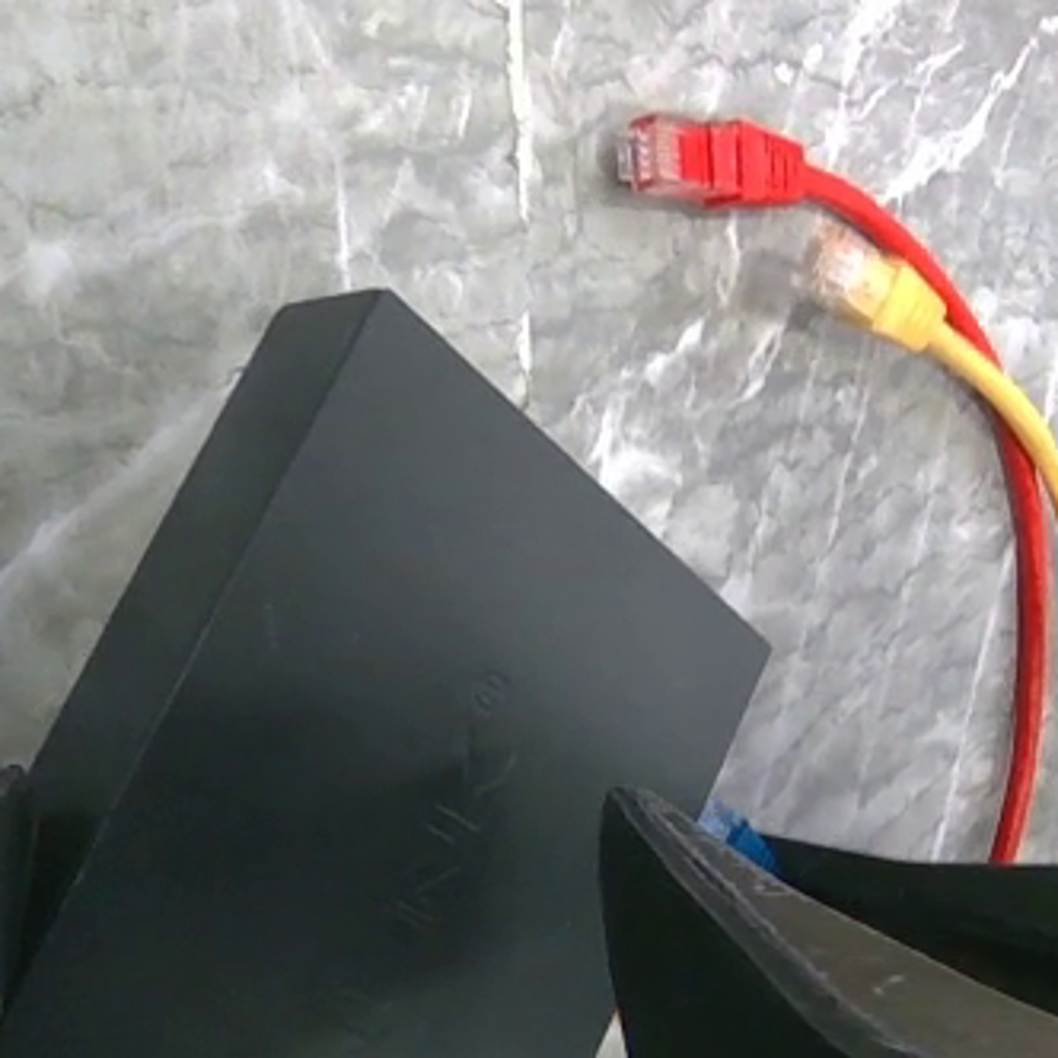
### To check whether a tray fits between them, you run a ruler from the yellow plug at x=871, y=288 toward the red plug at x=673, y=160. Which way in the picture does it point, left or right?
Left

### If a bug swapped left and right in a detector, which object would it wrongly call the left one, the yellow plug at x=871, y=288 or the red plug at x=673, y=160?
The yellow plug

